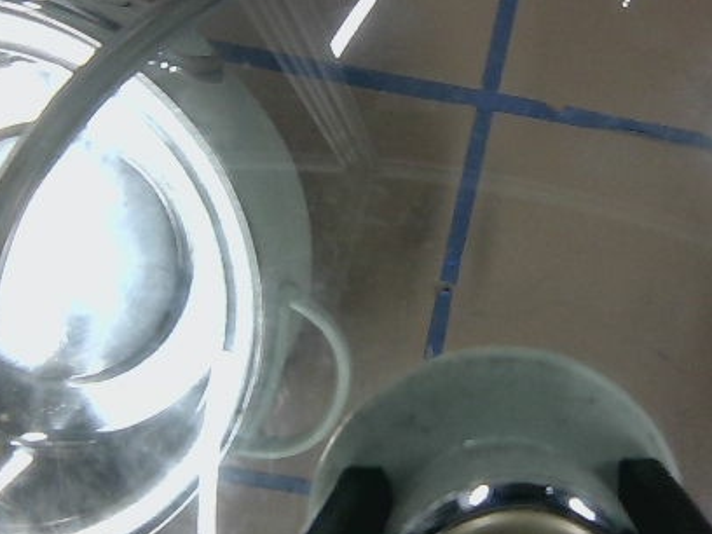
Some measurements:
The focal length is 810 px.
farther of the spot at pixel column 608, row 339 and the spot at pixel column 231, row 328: the spot at pixel column 608, row 339
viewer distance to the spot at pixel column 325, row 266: 0.431 m
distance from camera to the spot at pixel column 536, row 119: 0.425 m
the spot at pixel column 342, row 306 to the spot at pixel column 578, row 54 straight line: 0.184 m
